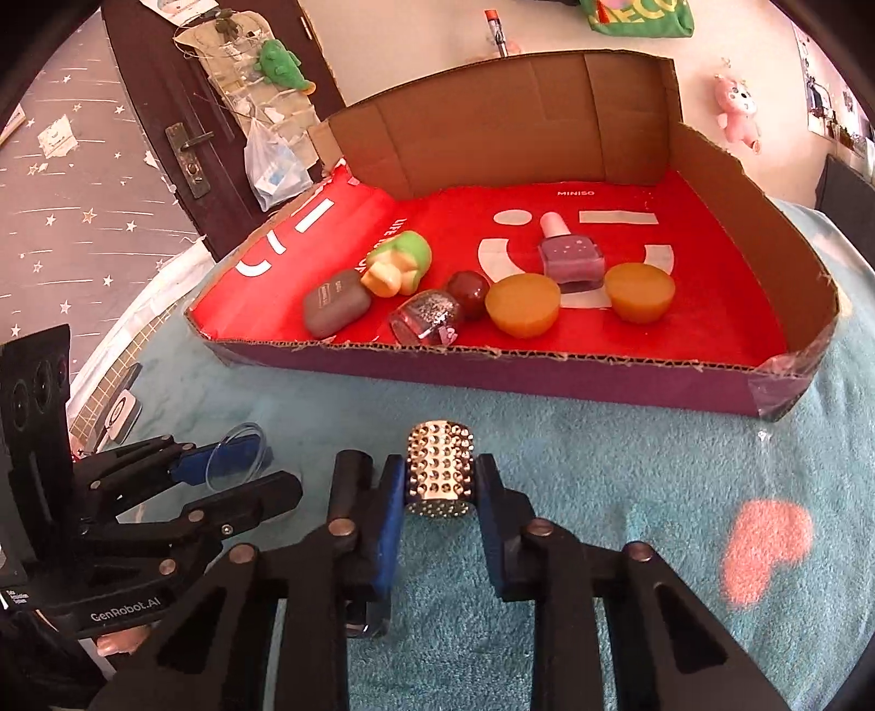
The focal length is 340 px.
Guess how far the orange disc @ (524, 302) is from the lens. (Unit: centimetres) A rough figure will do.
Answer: 15
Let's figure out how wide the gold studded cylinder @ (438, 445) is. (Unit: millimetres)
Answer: 22
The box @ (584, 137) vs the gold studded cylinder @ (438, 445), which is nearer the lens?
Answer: gold studded cylinder
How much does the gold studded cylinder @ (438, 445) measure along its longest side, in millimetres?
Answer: 36
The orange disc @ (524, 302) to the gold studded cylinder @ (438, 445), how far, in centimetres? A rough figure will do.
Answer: 8
